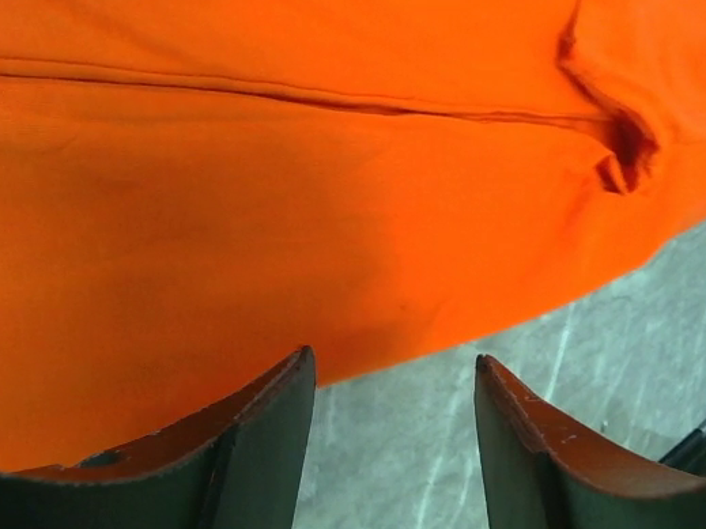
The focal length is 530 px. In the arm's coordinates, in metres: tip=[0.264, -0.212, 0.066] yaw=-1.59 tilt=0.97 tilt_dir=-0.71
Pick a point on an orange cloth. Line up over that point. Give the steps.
Orange cloth: at (378, 169)
Spot straight below the gripper: (300, 331)
Error right in the image ~ 0.032 m
Error up in the image ~ 0.056 m
Image right, in the arm's axes = (cos(yaw), sin(yaw)) = (cos(-1.59), sin(-1.59)) = (-0.019, -1.000)
Image up, in the arm's axes = (-sin(yaw), cos(yaw)) = (1.000, -0.019)
Move = error right * image right + error up * image up = 0.032 * (-0.019, -1.000) + 0.056 * (1.000, -0.019) = (0.055, -0.033) m
Target = tip + move = (0.264, -0.212) + (0.055, -0.033) = (0.319, -0.245) m
Distance to move = sqrt(0.055**2 + (-0.033)**2) = 0.064 m
Lined up already (within 0.02 m)? 0.064 >= 0.02, so no
